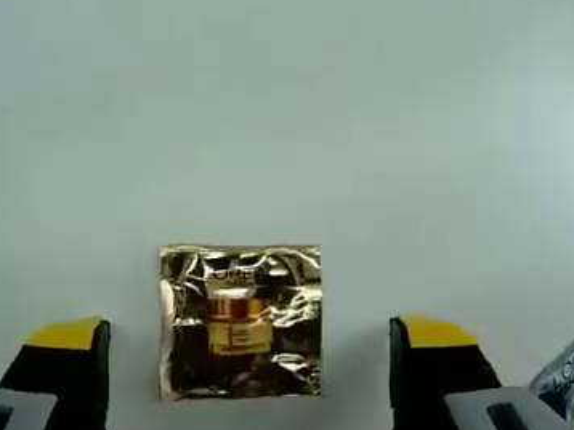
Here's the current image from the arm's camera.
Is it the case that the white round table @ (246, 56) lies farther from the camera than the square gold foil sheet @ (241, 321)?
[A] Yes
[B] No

A

